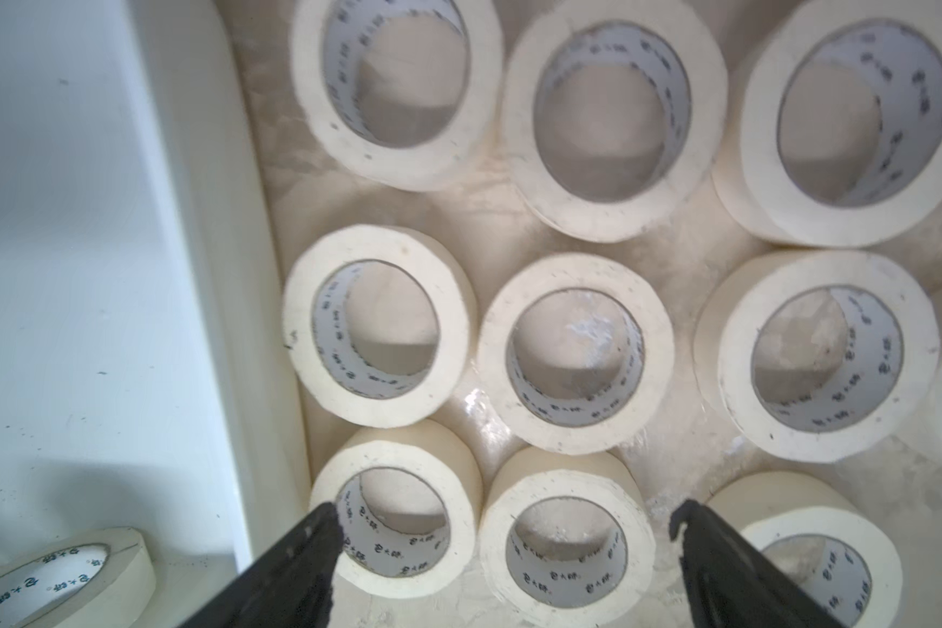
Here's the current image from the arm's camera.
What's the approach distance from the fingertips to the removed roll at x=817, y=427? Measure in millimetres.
110 millimetres

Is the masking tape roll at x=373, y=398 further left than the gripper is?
Yes

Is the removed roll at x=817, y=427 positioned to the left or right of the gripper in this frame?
Right

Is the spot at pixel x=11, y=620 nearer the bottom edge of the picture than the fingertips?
Yes

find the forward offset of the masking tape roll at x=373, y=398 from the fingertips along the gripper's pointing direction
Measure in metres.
0.123 metres

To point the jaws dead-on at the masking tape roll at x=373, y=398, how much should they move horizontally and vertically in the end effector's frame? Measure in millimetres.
Left by 90 millimetres / down by 56 millimetres

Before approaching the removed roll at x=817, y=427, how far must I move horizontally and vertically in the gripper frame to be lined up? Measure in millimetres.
Right by 183 millimetres / down by 64 millimetres

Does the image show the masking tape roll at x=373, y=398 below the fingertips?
No

